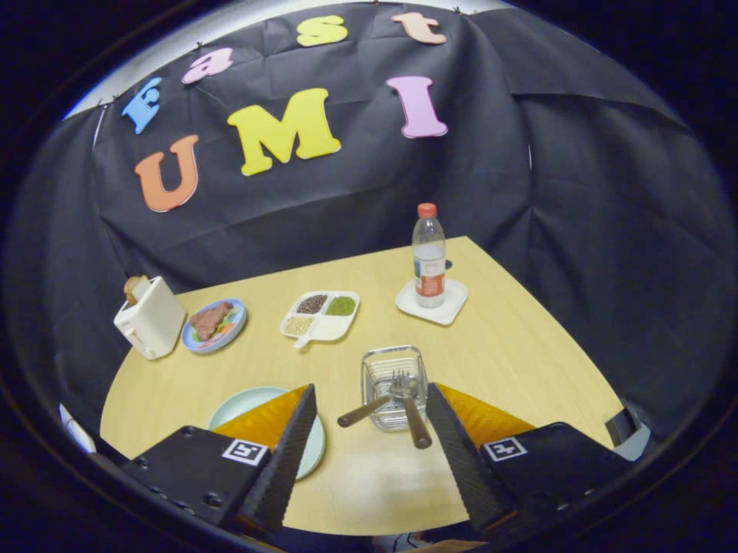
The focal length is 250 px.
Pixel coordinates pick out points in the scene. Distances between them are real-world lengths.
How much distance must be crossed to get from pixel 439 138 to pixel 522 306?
701 mm

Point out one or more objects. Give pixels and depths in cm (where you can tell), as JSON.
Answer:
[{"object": "spoon", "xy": [369, 410]}, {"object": "toaster", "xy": [150, 316]}, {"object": "pale green plate", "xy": [246, 404], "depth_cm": 31.2}, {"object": "wire cutlery holder", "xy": [393, 384]}, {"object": "bottle", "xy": [428, 257], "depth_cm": 42.7}, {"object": "white coaster", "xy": [447, 306], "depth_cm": 47.6}]

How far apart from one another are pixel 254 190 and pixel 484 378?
876mm

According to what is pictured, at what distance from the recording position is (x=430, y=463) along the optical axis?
0.690ft

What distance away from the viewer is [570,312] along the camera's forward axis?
718mm

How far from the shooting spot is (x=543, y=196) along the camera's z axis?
708mm

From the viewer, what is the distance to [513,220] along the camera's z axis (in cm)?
85.2

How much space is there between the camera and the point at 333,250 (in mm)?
898

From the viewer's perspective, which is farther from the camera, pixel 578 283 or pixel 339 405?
pixel 578 283

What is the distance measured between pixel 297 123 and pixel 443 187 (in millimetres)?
579

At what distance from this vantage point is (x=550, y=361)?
296mm

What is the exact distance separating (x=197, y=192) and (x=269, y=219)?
0.315m

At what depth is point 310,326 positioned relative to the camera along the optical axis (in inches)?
18.90

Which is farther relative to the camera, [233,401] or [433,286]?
[433,286]

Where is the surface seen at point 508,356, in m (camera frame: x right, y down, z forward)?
(0.227, 0.149, 0.337)

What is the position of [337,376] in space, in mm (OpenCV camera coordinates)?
(-52, 188, 375)

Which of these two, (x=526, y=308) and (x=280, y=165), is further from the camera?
(x=280, y=165)

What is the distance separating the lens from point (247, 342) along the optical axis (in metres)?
0.472
